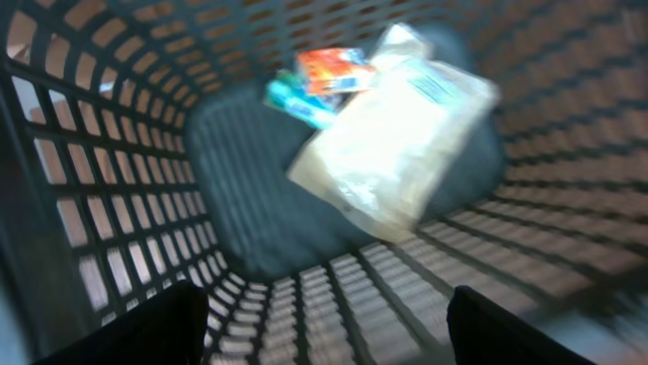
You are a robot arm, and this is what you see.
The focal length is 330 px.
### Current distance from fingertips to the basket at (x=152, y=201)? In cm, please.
22.2 centimetres

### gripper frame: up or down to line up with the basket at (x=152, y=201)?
down

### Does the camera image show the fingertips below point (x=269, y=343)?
no

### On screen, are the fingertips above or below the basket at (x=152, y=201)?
below

